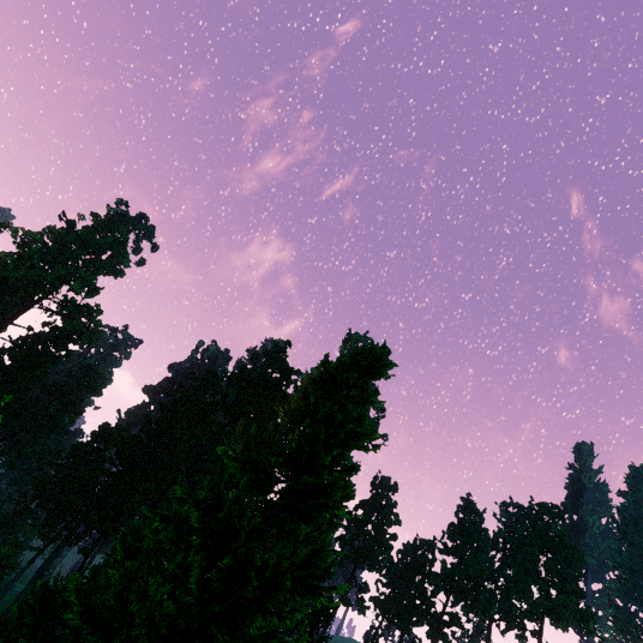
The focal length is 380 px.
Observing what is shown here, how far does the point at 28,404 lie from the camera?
5225cm

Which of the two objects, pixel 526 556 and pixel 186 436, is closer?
pixel 186 436

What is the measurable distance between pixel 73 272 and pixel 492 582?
7913 centimetres

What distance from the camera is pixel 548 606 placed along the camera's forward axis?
49.3m

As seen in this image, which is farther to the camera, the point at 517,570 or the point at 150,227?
the point at 150,227

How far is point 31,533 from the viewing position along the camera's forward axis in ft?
193

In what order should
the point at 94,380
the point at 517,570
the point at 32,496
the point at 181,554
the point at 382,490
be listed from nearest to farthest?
the point at 181,554
the point at 32,496
the point at 517,570
the point at 94,380
the point at 382,490

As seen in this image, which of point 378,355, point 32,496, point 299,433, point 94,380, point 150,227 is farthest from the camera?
point 150,227

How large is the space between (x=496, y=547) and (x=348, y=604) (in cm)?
2714

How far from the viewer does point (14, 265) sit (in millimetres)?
54095

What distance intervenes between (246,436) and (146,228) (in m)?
69.4

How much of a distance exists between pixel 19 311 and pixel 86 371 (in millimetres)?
12578

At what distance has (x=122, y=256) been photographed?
6522cm

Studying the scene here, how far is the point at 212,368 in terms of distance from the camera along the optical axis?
62943mm

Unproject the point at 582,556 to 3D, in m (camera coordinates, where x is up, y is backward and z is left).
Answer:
(-34.56, -52.26, -38.36)

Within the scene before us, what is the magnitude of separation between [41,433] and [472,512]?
64477 mm

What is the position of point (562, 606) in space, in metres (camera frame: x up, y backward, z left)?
(-39.04, -48.40, -32.91)

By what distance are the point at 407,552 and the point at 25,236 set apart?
78592 millimetres

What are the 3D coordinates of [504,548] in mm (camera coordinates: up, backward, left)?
(-37875, -59875, -30430)

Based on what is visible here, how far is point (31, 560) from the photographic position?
4057cm

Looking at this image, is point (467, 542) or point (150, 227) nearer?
point (467, 542)

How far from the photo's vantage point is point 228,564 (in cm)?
980

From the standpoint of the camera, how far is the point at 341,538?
57050 millimetres
